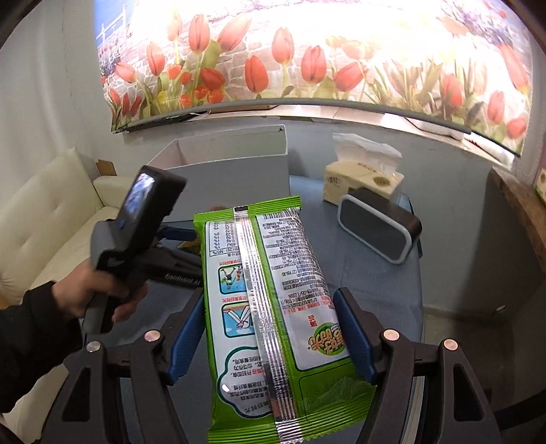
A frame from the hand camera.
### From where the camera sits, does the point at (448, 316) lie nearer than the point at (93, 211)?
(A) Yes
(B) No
A

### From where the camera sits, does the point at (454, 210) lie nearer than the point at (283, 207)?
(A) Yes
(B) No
B

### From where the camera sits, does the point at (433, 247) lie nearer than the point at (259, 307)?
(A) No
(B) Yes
A

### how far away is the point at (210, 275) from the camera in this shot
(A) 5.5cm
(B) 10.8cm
B

